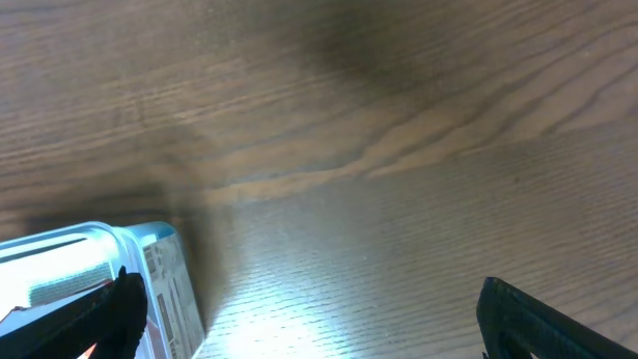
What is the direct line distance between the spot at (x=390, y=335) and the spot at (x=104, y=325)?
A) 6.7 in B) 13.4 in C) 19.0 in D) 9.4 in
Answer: D
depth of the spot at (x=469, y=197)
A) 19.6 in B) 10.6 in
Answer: B
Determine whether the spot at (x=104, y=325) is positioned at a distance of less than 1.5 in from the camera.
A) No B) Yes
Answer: A
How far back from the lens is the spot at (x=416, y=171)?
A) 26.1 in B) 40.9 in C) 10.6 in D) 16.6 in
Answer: C
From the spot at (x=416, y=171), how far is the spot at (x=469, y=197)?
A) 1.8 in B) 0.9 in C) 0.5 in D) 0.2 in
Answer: A
